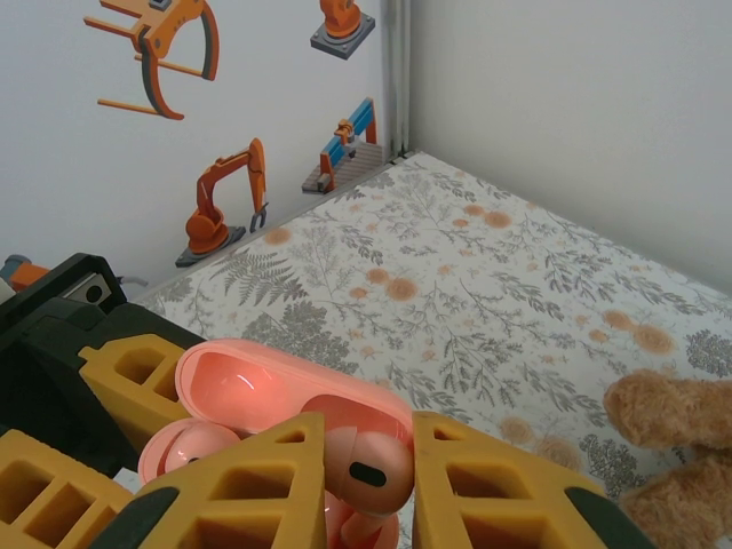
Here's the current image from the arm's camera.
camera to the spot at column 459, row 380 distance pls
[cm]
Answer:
48.3cm or so.
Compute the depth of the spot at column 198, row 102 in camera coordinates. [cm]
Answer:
Roughly 60.4cm from the viewpoint.
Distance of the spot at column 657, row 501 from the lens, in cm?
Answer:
About 33.0cm from the camera.
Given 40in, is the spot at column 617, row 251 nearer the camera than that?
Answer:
Yes.
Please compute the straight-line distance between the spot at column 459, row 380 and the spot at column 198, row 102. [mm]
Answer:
490mm or so.
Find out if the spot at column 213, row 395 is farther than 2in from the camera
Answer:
Yes.
